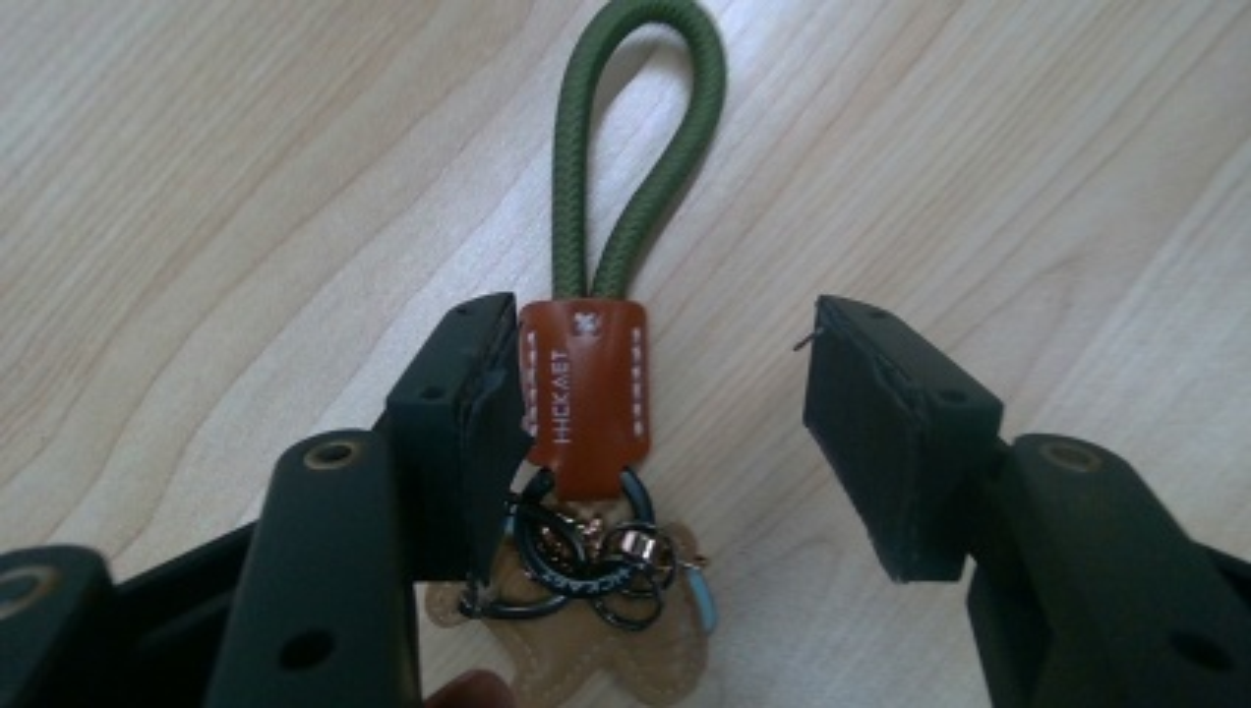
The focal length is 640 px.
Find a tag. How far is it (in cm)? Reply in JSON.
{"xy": [585, 334], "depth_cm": 12.5}
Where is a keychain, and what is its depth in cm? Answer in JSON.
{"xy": [597, 597], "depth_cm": 12.6}
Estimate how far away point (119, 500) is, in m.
0.136
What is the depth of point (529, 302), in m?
0.138
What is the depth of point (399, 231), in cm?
13.8
